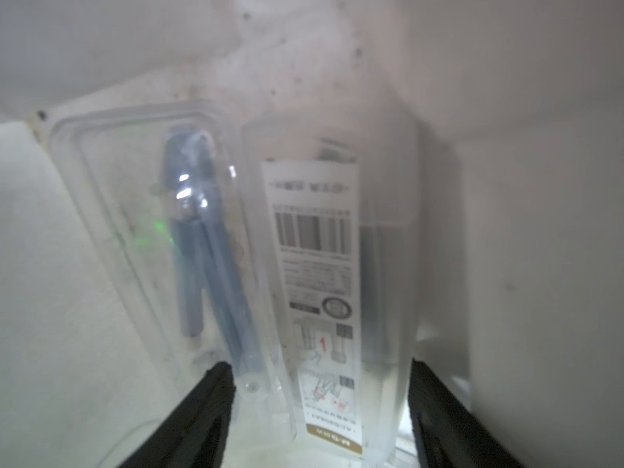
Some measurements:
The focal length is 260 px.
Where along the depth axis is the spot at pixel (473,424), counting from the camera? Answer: That's 65 millimeters.
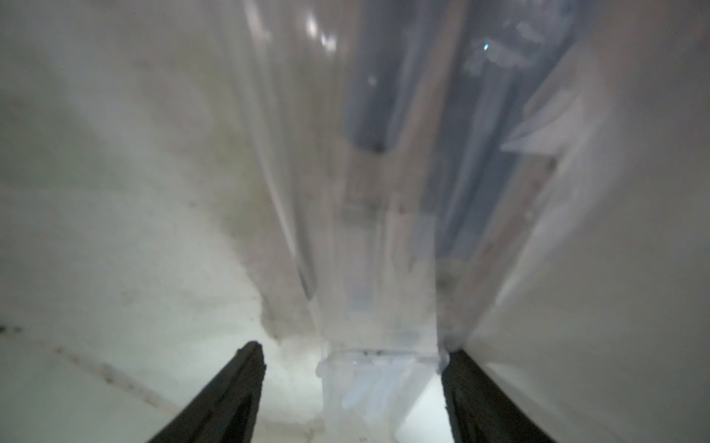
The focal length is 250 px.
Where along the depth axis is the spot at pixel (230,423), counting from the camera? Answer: That's 74 millimeters.
